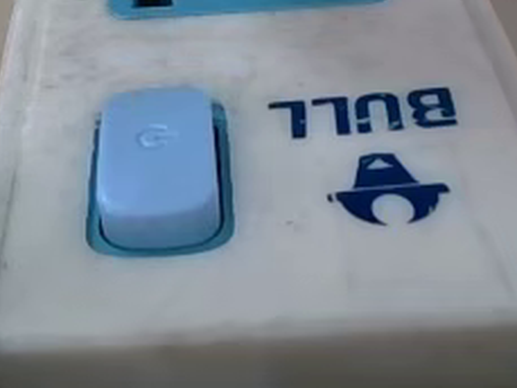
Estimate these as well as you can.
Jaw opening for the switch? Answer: 0.4 inches.
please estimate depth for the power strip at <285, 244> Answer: 2.9 inches.
